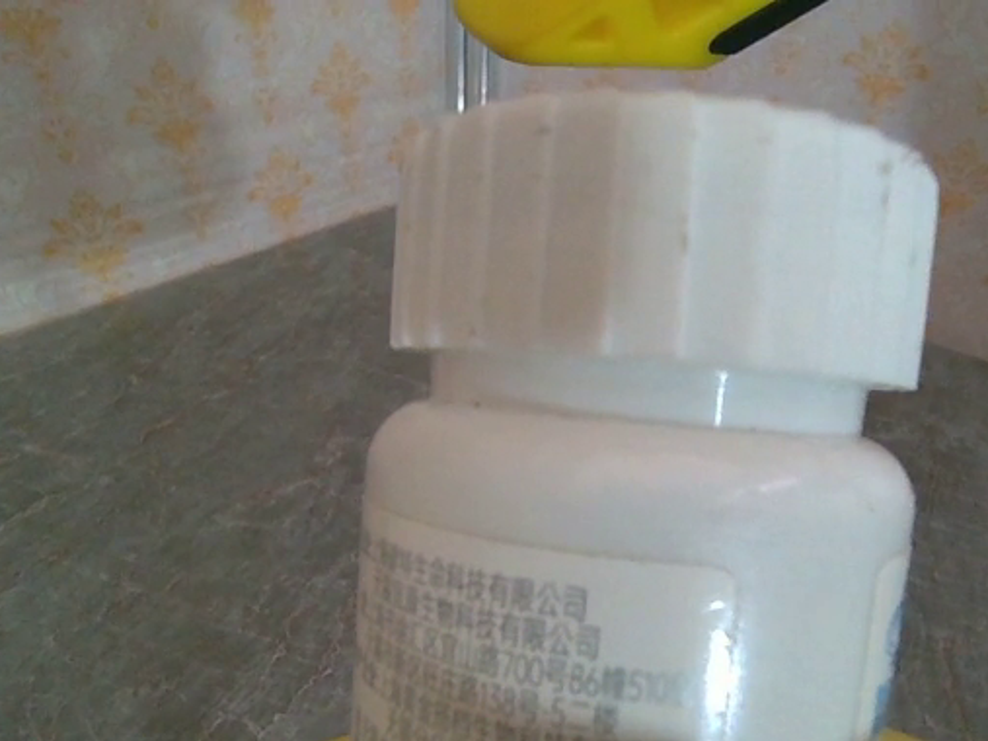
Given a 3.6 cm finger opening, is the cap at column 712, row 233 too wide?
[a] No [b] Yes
[a] No

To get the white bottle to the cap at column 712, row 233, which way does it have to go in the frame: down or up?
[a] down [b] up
[b] up

